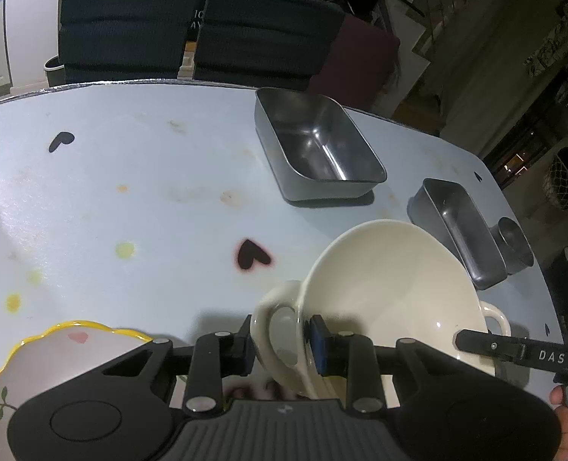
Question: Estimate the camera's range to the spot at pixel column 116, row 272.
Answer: 0.172 meters

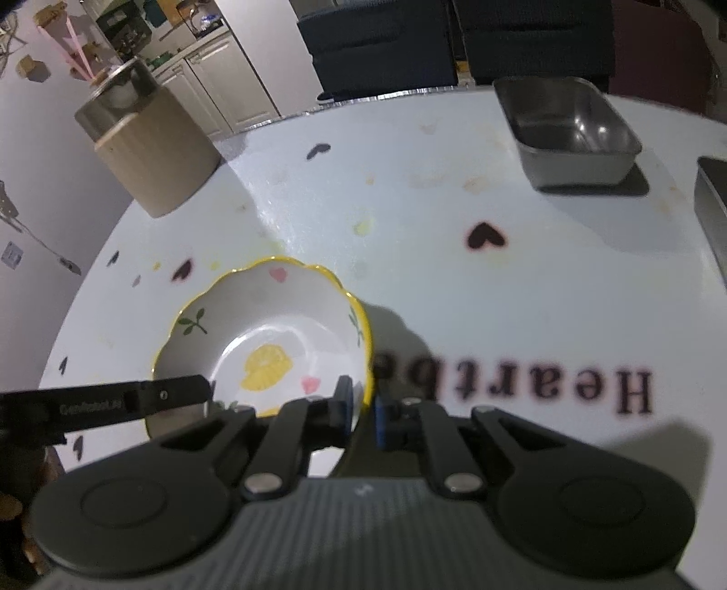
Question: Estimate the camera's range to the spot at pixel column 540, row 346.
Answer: 0.177 meters

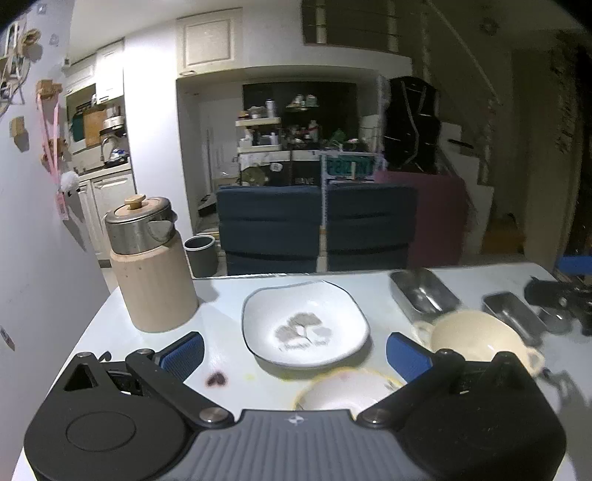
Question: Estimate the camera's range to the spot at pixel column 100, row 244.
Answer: 2.048 meters

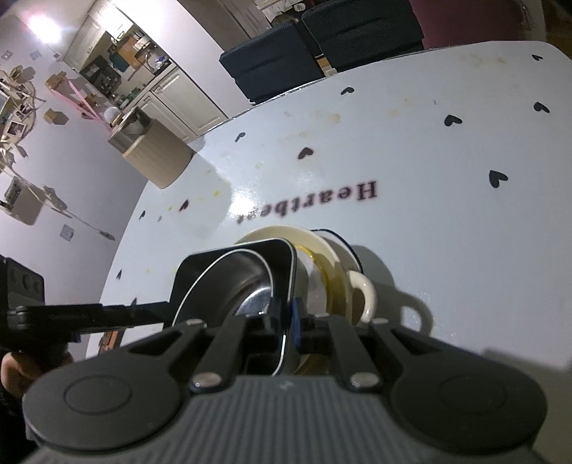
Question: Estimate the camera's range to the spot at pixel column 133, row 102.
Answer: 2.212 meters

